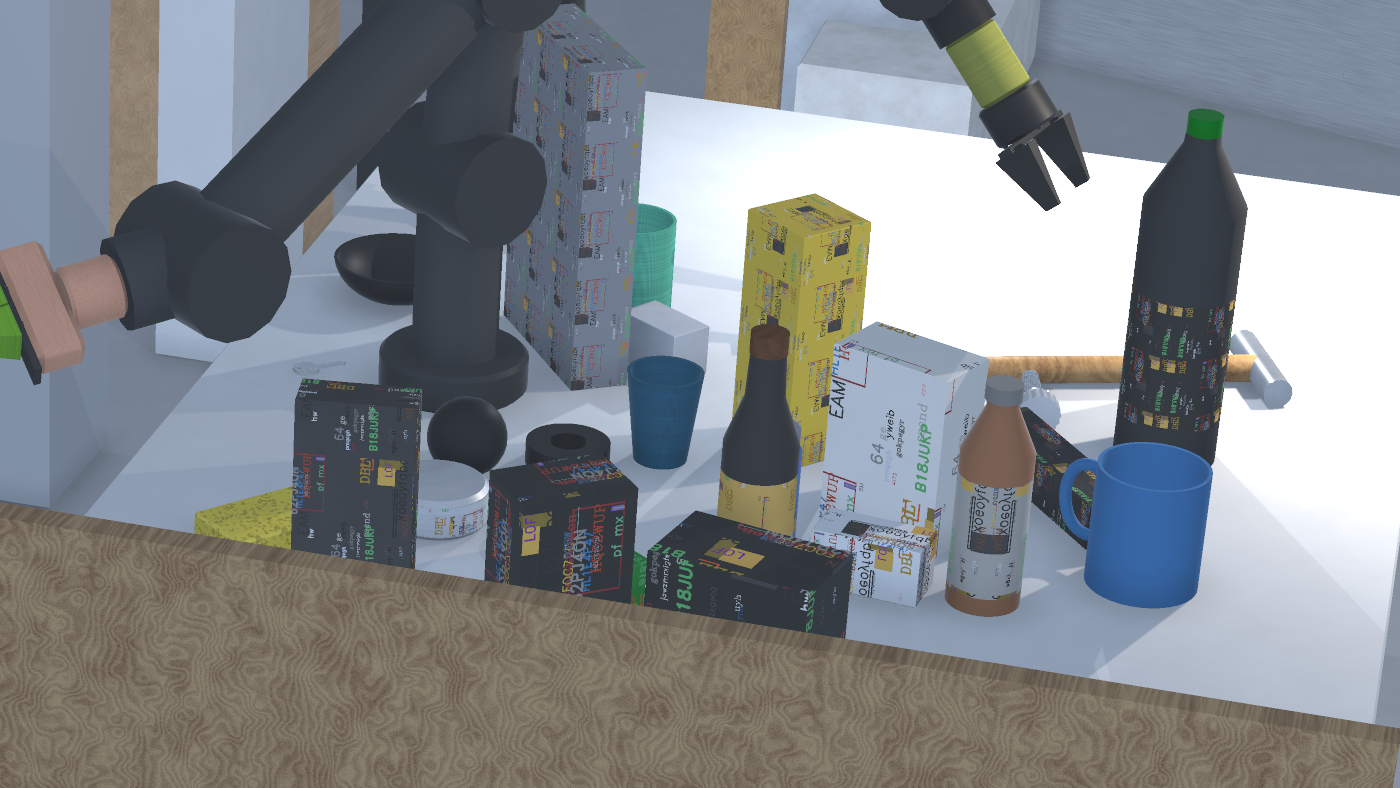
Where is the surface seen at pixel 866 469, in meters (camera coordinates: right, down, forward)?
(0.135, 0.061, 3.244)

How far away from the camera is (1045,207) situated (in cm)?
358.2

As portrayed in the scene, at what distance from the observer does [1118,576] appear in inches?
125.35

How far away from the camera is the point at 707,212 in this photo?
12.776 ft

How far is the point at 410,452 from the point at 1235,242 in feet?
2.458

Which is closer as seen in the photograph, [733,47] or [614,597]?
[614,597]

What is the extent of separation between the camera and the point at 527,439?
335.2 centimetres

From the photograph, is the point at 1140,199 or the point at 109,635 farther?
the point at 1140,199

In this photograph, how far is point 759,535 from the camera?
305.1 cm

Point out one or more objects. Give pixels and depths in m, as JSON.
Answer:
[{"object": "box", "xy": [881, 554], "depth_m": 3.153}]

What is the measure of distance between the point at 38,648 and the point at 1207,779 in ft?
2.371

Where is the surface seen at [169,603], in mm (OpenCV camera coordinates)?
(-324, 128, 2449)

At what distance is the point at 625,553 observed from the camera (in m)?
2.955

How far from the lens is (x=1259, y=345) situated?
11.878ft

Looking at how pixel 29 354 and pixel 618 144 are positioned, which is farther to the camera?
pixel 618 144

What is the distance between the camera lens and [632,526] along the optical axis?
9.673ft

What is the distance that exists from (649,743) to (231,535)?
2.622 ft

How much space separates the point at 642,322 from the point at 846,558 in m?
0.557
